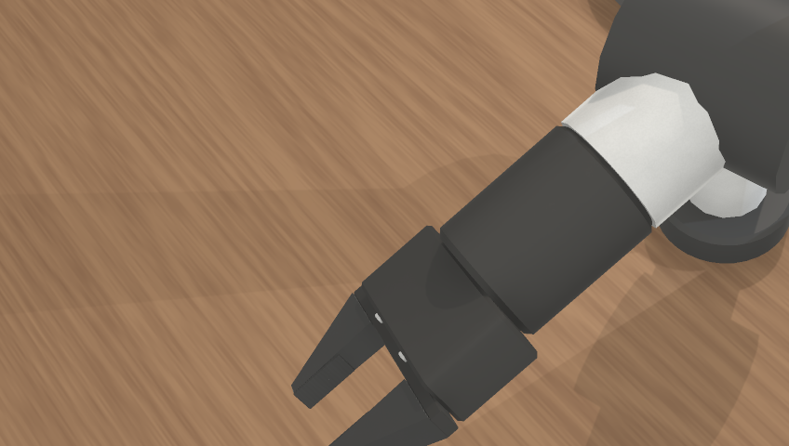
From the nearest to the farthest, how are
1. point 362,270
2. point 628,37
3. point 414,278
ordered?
point 628,37 → point 414,278 → point 362,270

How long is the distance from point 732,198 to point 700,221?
3.4cm

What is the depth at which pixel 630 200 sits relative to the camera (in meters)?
0.49

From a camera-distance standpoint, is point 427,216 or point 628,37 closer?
point 628,37

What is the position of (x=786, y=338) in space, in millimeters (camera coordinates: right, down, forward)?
(288, 85, 883)

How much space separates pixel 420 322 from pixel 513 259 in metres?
0.05

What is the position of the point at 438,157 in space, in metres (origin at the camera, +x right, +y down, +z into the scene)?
(0.037, -0.055, 1.017)

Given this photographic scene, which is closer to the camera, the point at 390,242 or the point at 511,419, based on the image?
the point at 511,419

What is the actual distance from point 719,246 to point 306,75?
1.318ft

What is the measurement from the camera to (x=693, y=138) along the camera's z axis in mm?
493

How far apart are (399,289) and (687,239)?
43.5 cm

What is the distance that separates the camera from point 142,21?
115.3cm

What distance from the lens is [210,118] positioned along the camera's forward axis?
3.534 feet

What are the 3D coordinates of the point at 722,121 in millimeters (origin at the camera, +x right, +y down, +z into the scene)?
(133, -41, 488)

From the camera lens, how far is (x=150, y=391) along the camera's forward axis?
3.084 ft

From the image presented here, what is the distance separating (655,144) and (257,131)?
615 mm

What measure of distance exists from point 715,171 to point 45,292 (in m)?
0.66

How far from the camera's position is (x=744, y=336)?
889 mm

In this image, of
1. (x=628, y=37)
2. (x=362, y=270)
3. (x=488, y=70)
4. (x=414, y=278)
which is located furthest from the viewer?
(x=488, y=70)

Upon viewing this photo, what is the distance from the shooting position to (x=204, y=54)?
1.12 m

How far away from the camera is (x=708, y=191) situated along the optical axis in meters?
0.88

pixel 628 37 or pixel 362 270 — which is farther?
pixel 362 270

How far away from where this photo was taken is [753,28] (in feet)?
1.57
